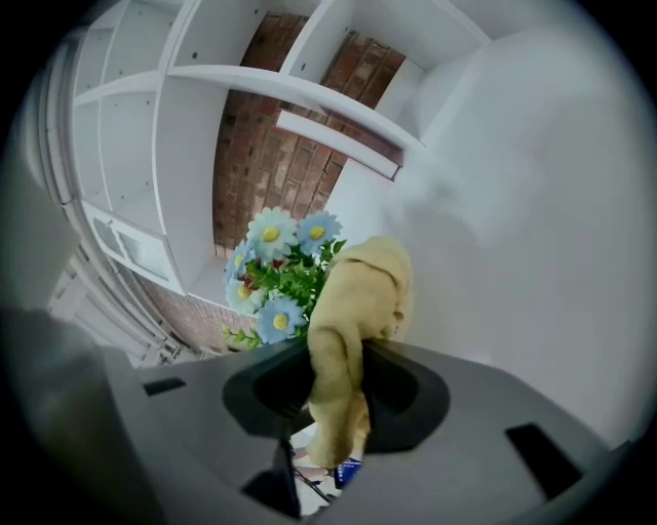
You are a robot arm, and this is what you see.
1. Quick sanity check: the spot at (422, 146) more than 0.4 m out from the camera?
No
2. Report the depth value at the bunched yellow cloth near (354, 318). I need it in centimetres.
About 9.5 cm
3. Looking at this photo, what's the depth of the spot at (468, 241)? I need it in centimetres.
About 12.7 cm
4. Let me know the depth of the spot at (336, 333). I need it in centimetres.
About 9.1 cm
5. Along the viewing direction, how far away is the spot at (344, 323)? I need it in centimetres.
About 9.2 cm
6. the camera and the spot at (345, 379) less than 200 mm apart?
Yes
